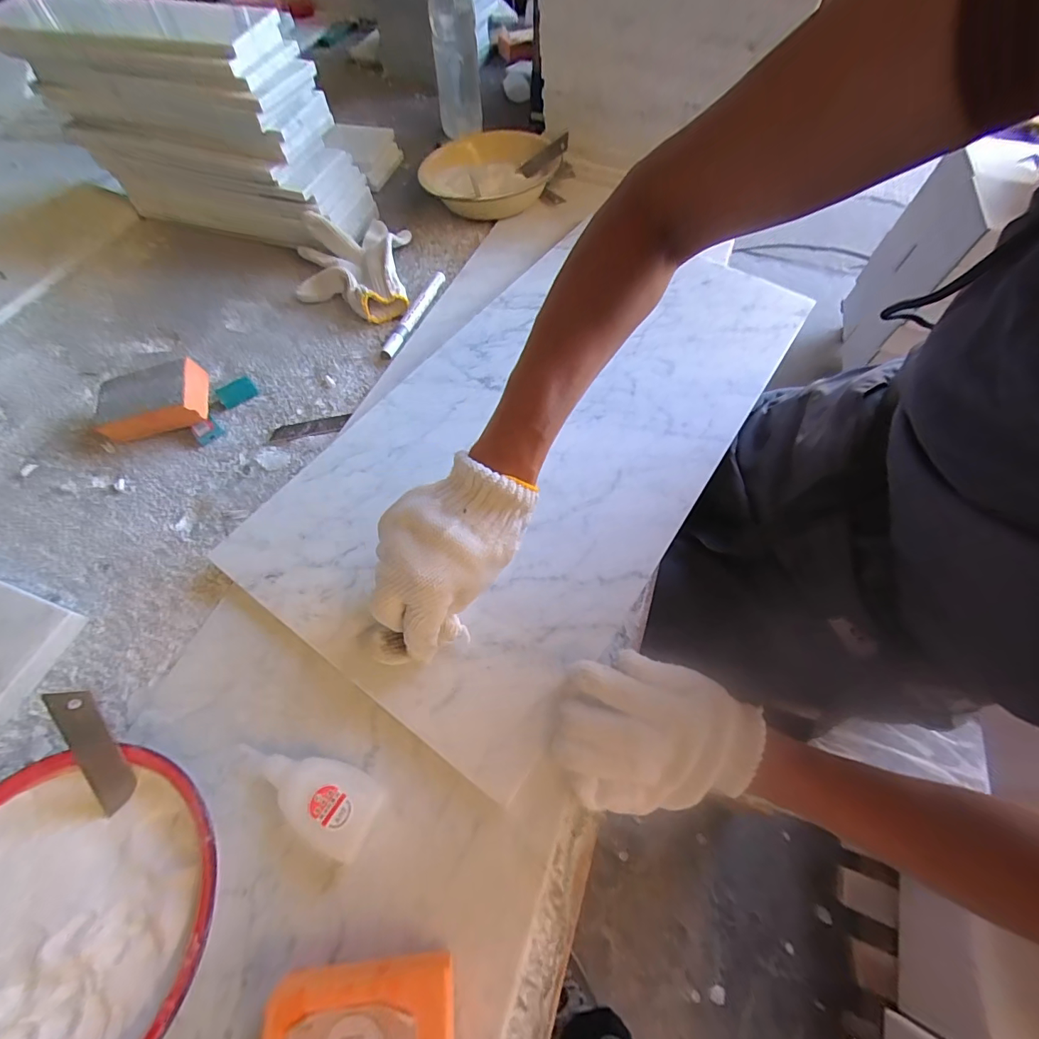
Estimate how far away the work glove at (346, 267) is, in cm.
55.2
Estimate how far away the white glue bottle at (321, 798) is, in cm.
29.8
